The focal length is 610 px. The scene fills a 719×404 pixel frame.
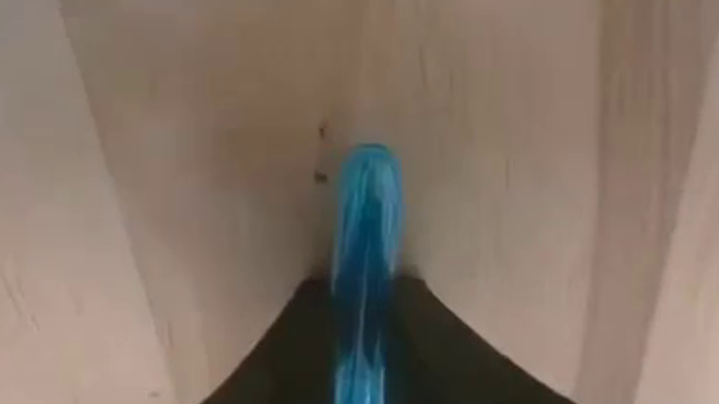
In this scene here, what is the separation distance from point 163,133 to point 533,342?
7.4 cm

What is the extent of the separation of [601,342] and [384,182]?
0.053 m

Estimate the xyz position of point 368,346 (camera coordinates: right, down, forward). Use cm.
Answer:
(0.1, 2.3, 9.9)

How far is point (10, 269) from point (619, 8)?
0.099m

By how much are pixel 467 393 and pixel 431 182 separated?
0.037 m

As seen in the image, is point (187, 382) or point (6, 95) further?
point (187, 382)

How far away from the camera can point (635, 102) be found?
0.299 ft

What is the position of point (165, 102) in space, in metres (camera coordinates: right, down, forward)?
(-0.027, -0.014, 0.083)

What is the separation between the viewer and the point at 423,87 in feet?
0.285

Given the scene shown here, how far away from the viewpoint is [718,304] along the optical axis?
0.369 feet

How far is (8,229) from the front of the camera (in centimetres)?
9.1

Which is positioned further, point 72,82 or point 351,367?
point 351,367

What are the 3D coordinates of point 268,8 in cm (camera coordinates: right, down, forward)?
(-1.2, -2.5, 7.9)

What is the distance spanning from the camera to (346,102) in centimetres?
8.7

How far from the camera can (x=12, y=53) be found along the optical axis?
7.7 centimetres

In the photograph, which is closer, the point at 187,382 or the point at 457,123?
the point at 457,123

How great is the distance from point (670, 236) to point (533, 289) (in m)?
0.023

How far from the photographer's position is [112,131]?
8.4cm

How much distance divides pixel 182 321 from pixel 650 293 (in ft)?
0.264

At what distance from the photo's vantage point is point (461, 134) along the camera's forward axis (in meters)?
0.091

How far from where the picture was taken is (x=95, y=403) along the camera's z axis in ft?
0.367
